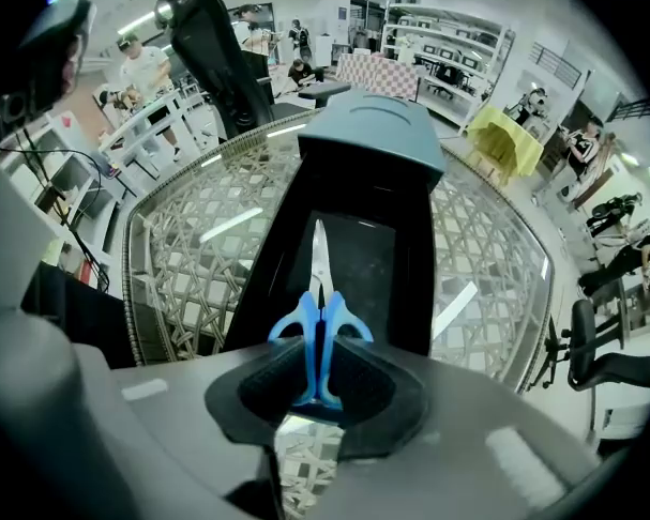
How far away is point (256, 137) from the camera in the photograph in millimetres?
261

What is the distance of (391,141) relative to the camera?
0.142 meters

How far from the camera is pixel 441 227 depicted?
20.0 cm

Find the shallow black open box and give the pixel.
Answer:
(376, 265)

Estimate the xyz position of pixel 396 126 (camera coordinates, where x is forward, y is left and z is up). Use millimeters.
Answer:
(158, -90, 165)

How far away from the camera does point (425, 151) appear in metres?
0.139

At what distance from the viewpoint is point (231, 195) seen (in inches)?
8.32

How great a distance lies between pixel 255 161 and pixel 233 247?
6.76 inches

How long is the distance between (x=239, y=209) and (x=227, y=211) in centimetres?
1.8

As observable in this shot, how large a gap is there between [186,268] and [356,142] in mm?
242

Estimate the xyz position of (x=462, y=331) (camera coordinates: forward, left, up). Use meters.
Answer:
(0.149, -0.160, -0.083)

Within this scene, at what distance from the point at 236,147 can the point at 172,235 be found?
0.202m

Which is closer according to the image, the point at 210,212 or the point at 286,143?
the point at 210,212

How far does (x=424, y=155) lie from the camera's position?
136 millimetres

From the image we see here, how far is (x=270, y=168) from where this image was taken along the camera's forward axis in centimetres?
23.5

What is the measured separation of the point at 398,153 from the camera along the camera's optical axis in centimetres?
13.4

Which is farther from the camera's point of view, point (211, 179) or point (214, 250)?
point (211, 179)
